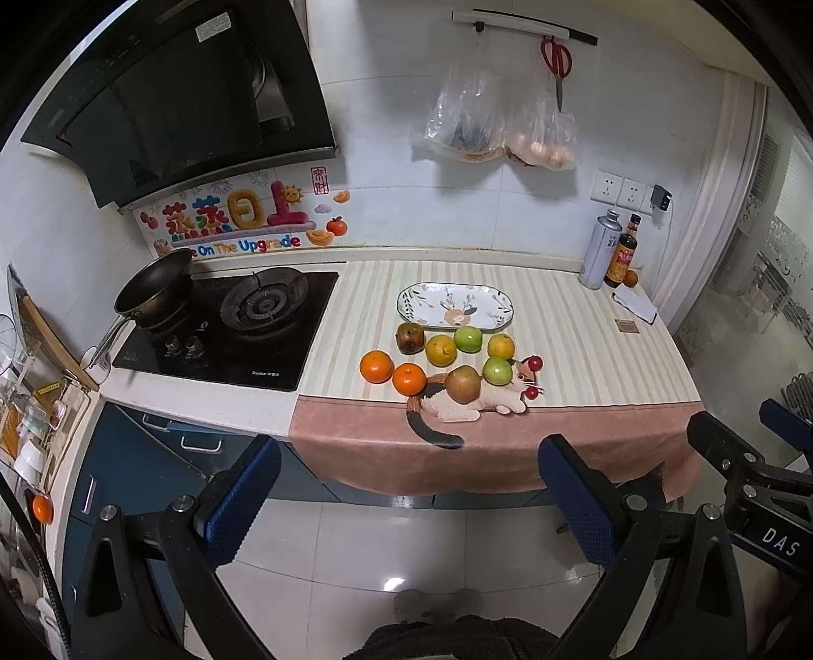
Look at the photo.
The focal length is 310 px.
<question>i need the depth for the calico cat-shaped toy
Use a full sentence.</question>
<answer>Seen from the camera, the calico cat-shaped toy lies at a depth of 58.6cm.</answer>
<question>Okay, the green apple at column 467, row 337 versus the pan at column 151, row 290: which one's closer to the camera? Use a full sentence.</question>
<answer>In the comparison between the green apple at column 467, row 337 and the pan at column 151, row 290, the closer to the camera is the green apple.</answer>
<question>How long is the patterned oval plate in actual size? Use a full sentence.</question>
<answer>Measured along its longest side, the patterned oval plate is about 28.3cm.</answer>
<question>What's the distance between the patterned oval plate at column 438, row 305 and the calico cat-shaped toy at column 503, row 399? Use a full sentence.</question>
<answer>The distance from the patterned oval plate at column 438, row 305 to the calico cat-shaped toy at column 503, row 399 is 28.8cm.</answer>
